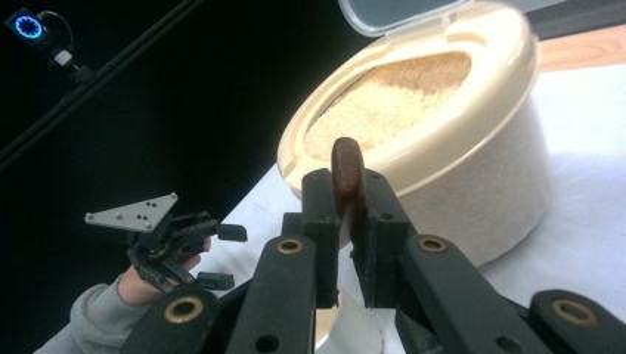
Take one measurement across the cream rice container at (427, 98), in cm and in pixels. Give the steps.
True size ≈ 19.4 cm
Edges: (333, 73), (545, 156)
Apparent size = sqrt((545 - 333)^2 + (156 - 73)^2) = 228 px
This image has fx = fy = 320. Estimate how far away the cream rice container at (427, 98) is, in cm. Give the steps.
Depth = focal length * true size / apparent size = 320 * 19.4 / 228 = 27.2 cm
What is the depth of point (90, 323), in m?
0.407
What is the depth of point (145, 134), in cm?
105.8
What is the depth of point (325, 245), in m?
0.079
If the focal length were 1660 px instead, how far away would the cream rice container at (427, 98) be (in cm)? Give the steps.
Depth = focal length * true size / apparent size = 1660 * 19.4 / 228 = 141.2 cm
